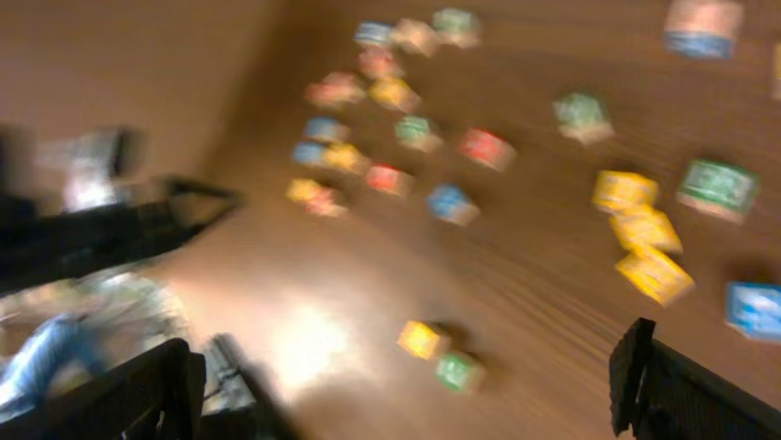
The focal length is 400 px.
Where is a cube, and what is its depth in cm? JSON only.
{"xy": [720, 187], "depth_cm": 29.8}
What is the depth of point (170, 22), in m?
0.872
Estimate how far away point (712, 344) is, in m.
0.303
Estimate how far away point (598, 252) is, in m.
0.367
